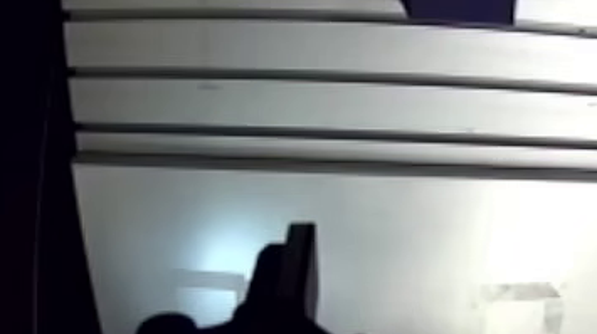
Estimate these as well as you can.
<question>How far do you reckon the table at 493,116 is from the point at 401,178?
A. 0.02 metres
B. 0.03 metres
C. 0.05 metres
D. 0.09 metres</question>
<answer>D. 0.09 metres</answer>
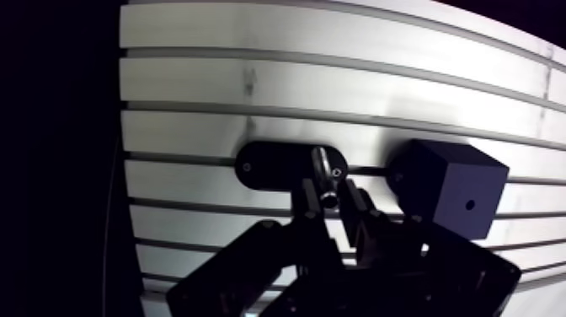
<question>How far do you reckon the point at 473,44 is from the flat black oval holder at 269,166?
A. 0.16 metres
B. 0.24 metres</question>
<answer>B. 0.24 metres</answer>
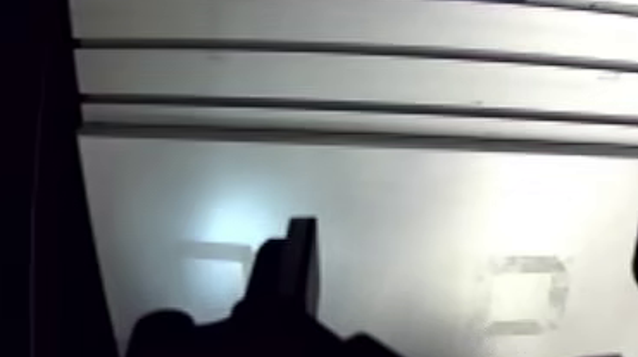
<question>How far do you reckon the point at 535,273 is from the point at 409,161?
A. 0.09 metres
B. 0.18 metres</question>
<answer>B. 0.18 metres</answer>
